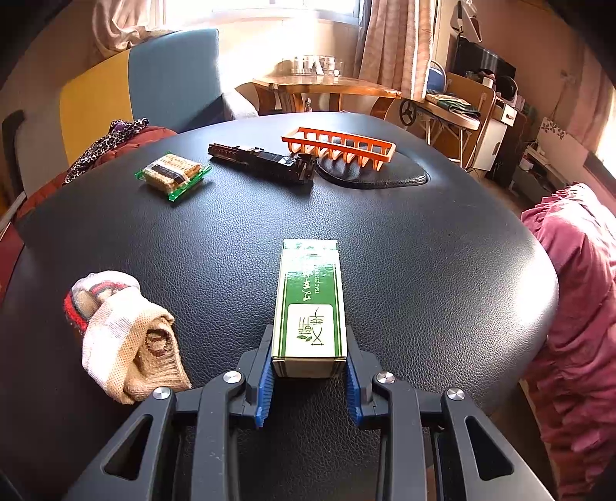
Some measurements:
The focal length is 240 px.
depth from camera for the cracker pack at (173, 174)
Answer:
22.1 centimetres
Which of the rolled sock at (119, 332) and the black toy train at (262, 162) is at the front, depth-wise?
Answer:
the rolled sock
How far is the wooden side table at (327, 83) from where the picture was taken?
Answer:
66.7 centimetres
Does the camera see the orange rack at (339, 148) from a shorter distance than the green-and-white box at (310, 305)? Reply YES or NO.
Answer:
NO
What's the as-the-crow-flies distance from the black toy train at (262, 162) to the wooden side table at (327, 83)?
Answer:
72.5 centimetres
